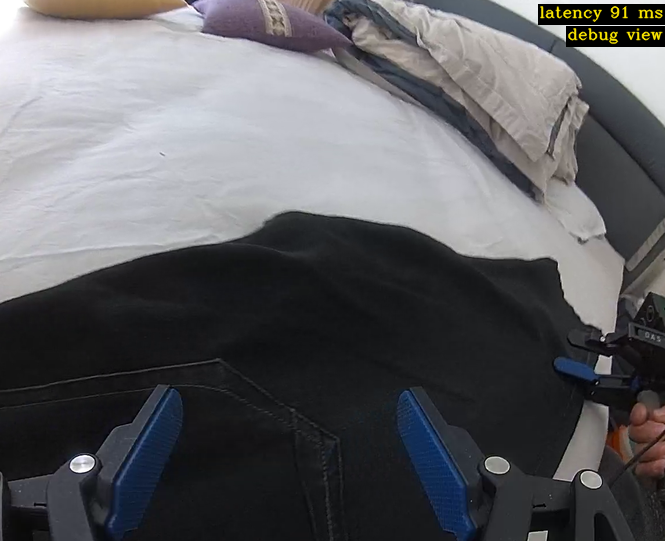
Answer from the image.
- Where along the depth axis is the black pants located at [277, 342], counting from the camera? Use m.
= 0.174
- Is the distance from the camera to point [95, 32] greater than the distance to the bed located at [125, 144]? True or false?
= true
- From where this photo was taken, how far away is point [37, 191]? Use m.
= 0.172
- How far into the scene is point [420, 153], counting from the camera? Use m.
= 0.602
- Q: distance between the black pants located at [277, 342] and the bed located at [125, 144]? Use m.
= 0.211
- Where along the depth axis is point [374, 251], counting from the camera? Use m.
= 0.261
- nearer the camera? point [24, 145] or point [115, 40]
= point [24, 145]
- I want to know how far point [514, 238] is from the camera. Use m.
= 0.569
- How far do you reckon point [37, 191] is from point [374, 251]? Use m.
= 0.243
